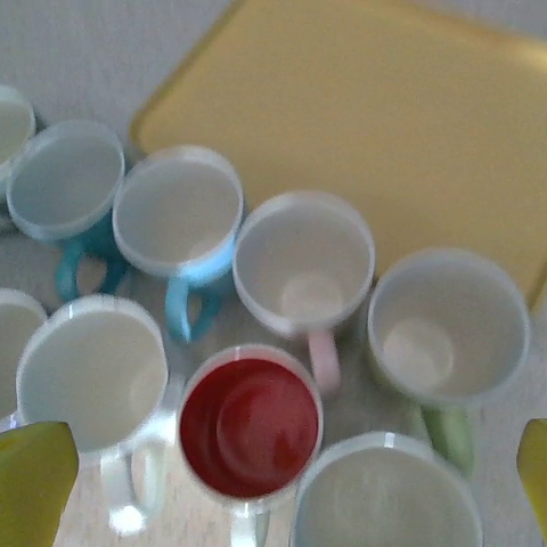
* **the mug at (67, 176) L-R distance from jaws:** 168 millimeters left.
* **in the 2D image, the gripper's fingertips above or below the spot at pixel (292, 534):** Above.
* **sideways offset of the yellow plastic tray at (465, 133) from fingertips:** 150 millimeters right.
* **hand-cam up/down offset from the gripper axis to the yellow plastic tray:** 14 millimeters up.
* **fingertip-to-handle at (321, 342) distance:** 157 millimeters.
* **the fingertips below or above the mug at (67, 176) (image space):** Below.
